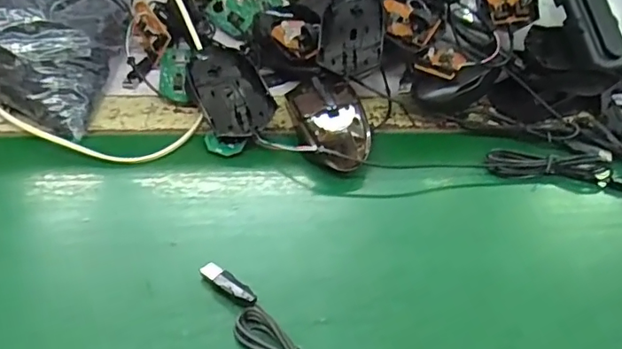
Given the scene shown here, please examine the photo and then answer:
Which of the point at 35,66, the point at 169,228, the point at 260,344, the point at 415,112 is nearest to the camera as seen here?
the point at 260,344

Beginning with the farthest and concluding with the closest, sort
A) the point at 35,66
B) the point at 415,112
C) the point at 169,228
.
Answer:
the point at 415,112 → the point at 35,66 → the point at 169,228

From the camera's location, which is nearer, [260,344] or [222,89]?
[260,344]

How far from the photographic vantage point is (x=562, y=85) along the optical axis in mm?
552

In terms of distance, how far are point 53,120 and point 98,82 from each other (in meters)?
0.06

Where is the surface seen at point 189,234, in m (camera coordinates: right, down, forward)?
(-0.093, 0.046, 0.414)

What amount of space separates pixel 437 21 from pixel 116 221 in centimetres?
35.3

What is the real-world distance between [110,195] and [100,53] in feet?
0.48

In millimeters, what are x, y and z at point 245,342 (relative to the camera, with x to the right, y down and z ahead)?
(-43, 111, 357)

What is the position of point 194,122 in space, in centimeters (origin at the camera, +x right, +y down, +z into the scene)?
(-10.6, -4.7, 49.2)

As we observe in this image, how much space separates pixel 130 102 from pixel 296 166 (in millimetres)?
171

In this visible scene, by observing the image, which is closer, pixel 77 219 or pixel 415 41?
pixel 77 219

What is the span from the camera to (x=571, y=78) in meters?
0.55

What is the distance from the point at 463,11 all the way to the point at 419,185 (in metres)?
0.21

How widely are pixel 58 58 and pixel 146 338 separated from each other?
0.859 feet

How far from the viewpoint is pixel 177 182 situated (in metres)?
0.45

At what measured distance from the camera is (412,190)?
477mm

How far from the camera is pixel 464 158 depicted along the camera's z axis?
19.95 inches

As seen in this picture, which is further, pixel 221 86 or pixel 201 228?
pixel 221 86

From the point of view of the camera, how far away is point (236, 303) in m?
0.38

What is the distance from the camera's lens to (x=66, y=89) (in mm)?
469

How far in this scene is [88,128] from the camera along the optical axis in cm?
47.2

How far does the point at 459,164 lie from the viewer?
19.75 inches
